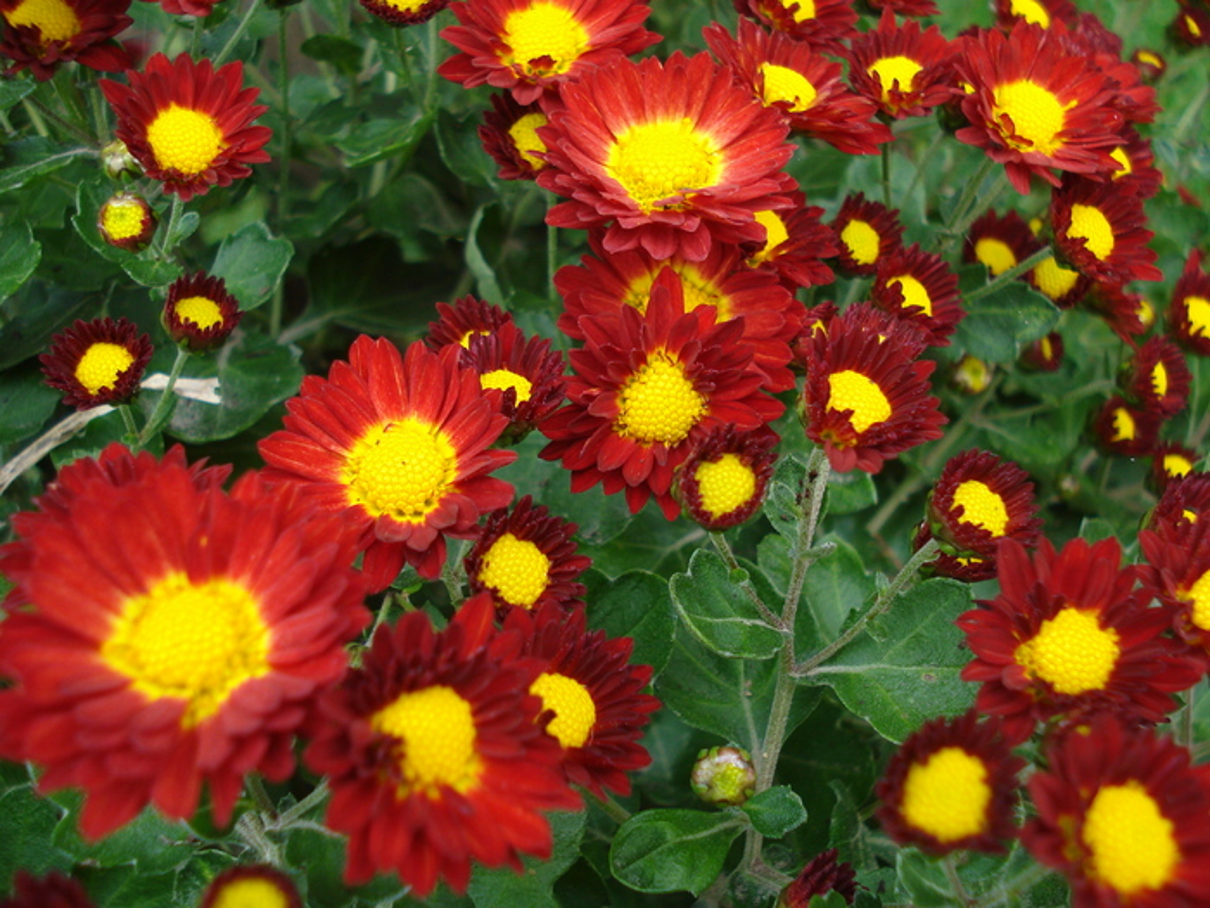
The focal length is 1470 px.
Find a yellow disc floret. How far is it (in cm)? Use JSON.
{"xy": [189, 642], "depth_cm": 17.4}
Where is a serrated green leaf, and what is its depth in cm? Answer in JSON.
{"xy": [673, 850], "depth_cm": 21.9}
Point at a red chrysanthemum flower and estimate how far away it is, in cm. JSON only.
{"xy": [439, 753], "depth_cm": 17.3}
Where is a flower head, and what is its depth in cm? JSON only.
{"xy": [394, 452], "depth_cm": 20.7}
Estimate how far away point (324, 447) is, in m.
0.209
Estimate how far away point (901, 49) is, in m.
0.267
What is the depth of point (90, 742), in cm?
16.0
